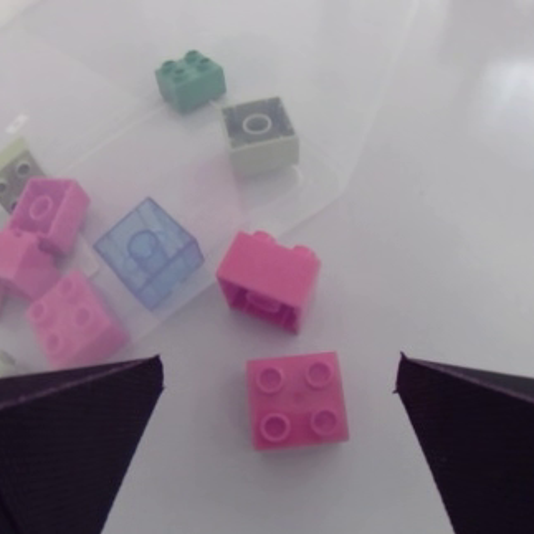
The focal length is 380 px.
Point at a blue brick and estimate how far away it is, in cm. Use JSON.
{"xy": [149, 250], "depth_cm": 14.0}
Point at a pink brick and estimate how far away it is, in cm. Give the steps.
Pixel: (296, 381)
Opposite edges: (250, 406), (342, 396)
Apparent size = √((342 - 250)² + (406 - 396)²) = 93 px
True size ≈ 3.1 cm
Depth = focal length · true size / apparent size = 380 · 3.1 / 93 = 12.7 cm
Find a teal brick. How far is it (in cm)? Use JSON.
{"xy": [189, 76], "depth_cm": 19.3}
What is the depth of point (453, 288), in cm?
15.4
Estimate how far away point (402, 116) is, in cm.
20.1
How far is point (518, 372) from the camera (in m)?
0.14
